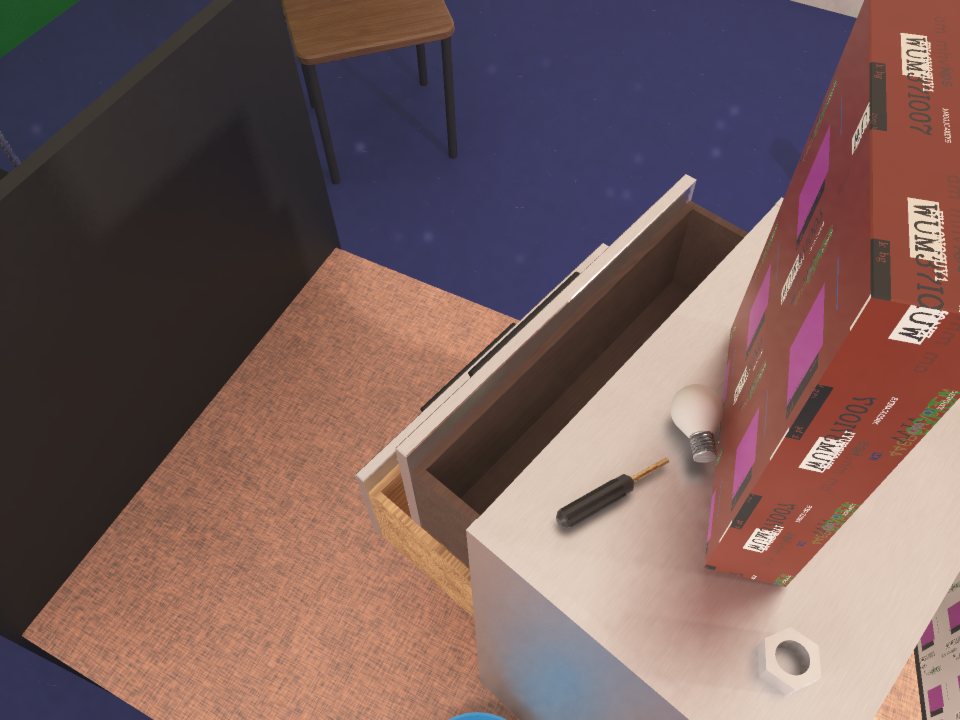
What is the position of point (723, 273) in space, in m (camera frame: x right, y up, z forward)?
(0.205, 0.073, 0.675)

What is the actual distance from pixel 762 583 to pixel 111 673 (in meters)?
0.790

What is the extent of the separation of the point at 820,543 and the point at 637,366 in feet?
0.672

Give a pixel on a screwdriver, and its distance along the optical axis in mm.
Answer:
(601, 497), 549 mm

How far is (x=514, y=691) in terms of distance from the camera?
82.7cm

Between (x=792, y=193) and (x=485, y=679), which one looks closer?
(x=792, y=193)

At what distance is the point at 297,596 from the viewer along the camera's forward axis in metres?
1.003

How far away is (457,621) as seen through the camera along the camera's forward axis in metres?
0.981

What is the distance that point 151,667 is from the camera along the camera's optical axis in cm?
95.9

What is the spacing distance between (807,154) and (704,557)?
265 mm

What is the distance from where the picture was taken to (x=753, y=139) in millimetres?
2581

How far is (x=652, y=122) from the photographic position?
2.637m

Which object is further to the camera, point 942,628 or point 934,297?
point 942,628

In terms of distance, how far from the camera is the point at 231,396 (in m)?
1.168

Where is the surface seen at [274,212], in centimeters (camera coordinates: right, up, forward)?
(-28.9, 20.7, 112.8)

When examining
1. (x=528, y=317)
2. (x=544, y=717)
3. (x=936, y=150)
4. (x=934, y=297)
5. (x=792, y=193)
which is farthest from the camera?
(x=544, y=717)

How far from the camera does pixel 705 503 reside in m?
0.561

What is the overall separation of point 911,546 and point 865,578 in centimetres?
4.2
